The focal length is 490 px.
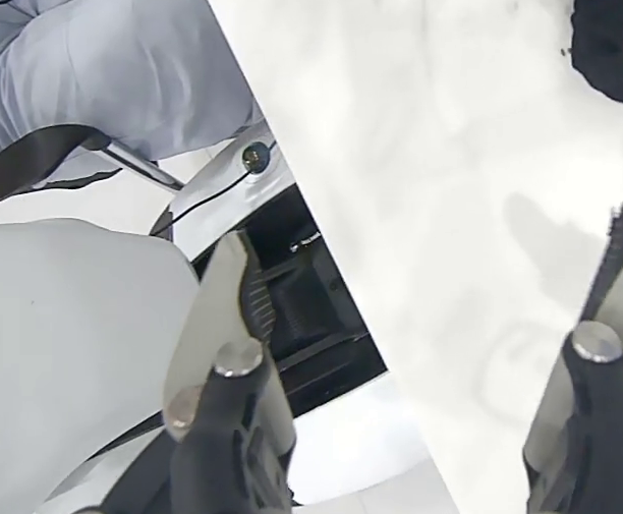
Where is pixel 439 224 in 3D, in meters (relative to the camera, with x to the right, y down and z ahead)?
(0.079, -0.020, 0.312)

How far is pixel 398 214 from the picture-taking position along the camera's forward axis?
331 mm

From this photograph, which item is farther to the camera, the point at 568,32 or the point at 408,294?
the point at 408,294

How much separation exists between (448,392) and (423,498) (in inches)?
34.91

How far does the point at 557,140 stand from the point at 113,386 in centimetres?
34.7

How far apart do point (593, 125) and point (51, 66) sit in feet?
2.081

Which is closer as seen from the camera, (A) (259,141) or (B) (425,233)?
(B) (425,233)

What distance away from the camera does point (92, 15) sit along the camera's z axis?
0.606 metres

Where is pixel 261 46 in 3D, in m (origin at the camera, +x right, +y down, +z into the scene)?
(-0.043, -0.164, 0.388)

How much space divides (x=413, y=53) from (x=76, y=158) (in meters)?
0.540

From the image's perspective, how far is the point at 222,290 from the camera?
0.114m

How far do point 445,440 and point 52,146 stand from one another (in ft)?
1.779

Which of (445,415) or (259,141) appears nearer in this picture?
(445,415)

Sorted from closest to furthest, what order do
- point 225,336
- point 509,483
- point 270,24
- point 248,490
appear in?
point 248,490 < point 225,336 < point 509,483 < point 270,24

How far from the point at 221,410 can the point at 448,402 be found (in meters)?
0.272

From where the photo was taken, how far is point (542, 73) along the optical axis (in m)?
0.253

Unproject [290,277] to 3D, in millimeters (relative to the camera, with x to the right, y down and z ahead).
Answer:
(-41, 35, 840)

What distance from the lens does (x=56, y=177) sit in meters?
0.776

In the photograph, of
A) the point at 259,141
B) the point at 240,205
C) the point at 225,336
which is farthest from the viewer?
the point at 240,205

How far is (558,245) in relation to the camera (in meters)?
0.262

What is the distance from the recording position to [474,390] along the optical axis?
0.311 meters

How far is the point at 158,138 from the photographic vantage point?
707 millimetres

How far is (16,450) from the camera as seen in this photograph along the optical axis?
34.3cm
